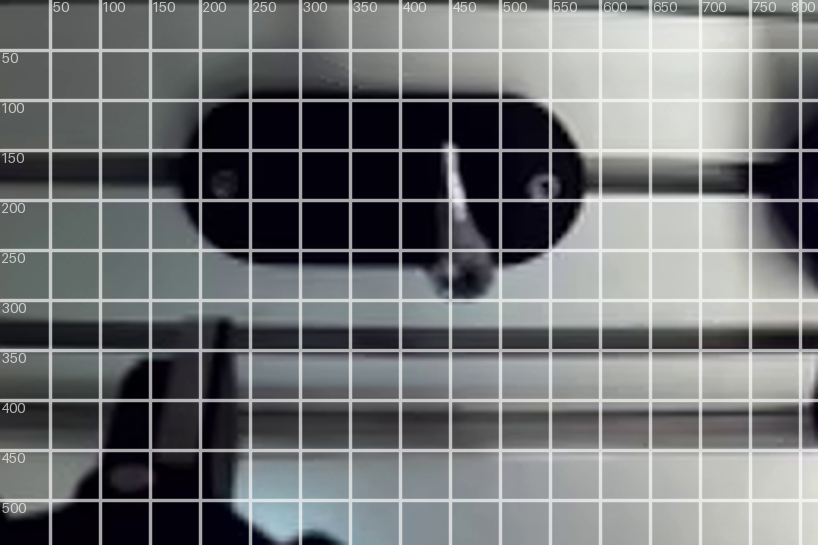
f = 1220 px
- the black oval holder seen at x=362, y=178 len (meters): 0.105
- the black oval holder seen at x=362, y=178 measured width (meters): 0.043
